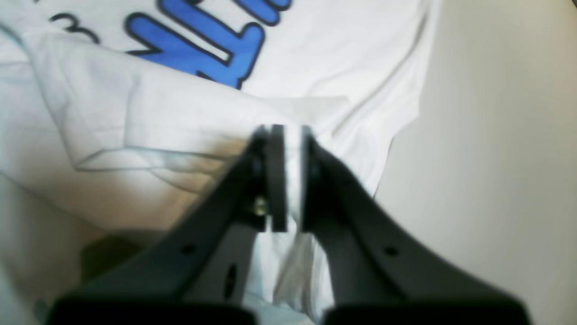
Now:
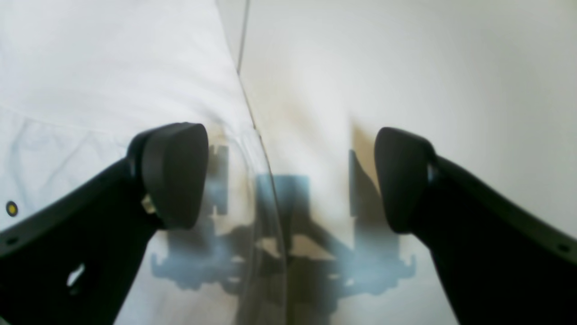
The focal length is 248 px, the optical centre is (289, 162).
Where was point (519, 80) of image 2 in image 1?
[547, 93]
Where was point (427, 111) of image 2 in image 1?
[511, 91]
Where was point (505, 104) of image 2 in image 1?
[542, 103]
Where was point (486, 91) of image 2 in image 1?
[535, 92]
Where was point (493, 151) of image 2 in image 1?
[536, 127]
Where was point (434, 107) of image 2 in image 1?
[514, 90]
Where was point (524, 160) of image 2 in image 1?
[548, 137]
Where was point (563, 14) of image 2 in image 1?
[564, 68]
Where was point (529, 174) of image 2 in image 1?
[549, 147]
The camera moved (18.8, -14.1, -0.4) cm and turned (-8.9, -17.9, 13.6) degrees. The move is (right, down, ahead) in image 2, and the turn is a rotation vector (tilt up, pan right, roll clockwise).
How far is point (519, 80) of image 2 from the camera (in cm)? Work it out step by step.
Match in image 1: (547, 93)
Lens distortion: too large to triangulate
Depth ≈ 16.7 cm
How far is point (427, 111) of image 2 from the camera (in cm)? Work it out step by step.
Match in image 1: (511, 91)
Lens distortion: small
With the camera's turn undone = (511, 91) rotated by (8.9, 17.9, -13.6) degrees = (705, -97)
Shift in x = 705 - 427 = 278 px
Pixels from centre = 705 - 289 = 416 px
Depth = (focal length * move right - pixels from centre * move ahead) / shift = (248 * 18.8 - 416 * (-0.4)) / 278 = (4662.4 - (-166.4)) / 278 = 4828.8 / 278 = 17.4 cm
